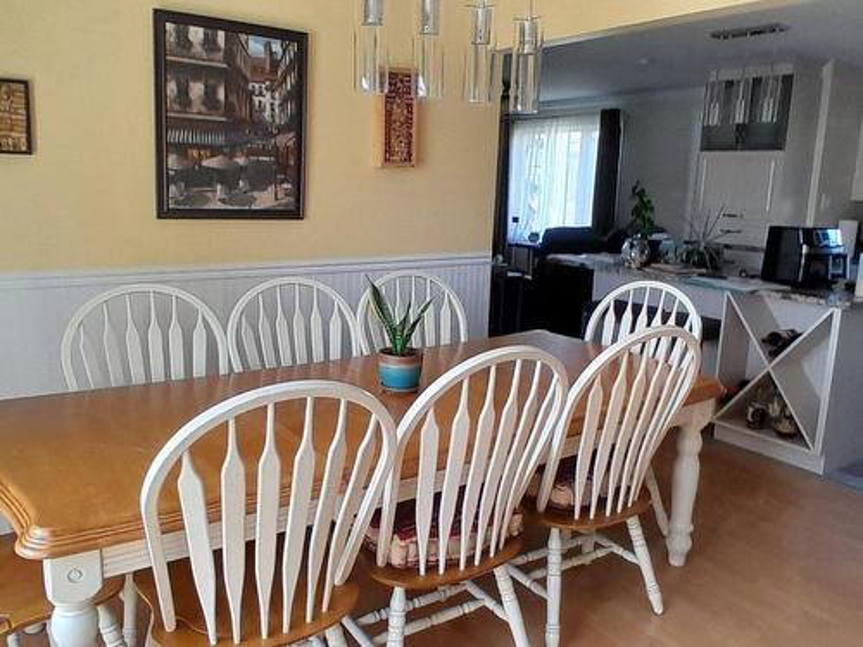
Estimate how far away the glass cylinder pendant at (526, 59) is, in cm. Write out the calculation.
Edges: (529, 15), (523, 114)
True span ~ 31.6 cm
Span in pixels = sqrt((529 - 523)**2 + (114 - 15)**2) = 99 px
Focal length ~ 730 px
Depth = focal length * true span / span in pixels = 730 * 31.6 / 99 = 233.0 cm
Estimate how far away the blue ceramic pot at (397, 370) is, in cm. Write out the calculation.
Edges: (409, 348), (409, 393)
True span ~ 12.3 cm
Span in pixels = 393 - 348 = 45 px
Depth = focal length * true span / span in pixels = 730 * 12.3 / 45 = 199.5 cm
